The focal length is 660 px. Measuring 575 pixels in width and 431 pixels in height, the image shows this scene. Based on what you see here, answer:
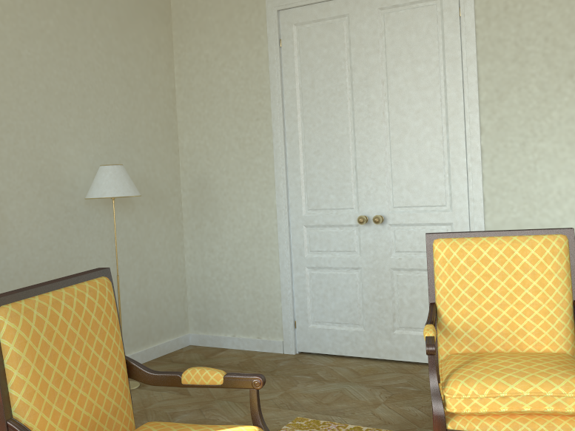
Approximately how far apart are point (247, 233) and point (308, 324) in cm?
89

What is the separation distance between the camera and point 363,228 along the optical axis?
16.1ft

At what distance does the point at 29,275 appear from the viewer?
432 centimetres

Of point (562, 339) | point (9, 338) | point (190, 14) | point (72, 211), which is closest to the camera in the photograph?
point (9, 338)

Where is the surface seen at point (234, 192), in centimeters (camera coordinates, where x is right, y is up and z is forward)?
(-44, 19, 544)

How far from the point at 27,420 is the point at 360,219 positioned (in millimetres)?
3274

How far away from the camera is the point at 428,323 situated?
2.93 meters

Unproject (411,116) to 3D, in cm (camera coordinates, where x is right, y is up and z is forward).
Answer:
(88, 71, 467)

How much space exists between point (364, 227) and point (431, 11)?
162cm

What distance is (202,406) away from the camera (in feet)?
13.5

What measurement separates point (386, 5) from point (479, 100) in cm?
98

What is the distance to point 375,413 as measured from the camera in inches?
151

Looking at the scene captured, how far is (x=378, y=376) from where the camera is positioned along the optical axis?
14.9ft

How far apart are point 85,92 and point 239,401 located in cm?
245

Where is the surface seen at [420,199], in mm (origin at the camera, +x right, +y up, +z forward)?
(951, 117, 4676)

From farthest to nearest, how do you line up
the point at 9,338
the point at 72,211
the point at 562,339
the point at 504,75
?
the point at 72,211 → the point at 504,75 → the point at 562,339 → the point at 9,338

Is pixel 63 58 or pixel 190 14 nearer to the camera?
pixel 63 58

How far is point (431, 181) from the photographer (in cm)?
462

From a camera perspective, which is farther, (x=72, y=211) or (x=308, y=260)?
(x=308, y=260)

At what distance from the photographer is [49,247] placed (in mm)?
4468

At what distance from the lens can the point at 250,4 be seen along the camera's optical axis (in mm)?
5240

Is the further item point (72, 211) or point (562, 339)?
point (72, 211)

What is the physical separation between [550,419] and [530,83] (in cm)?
247
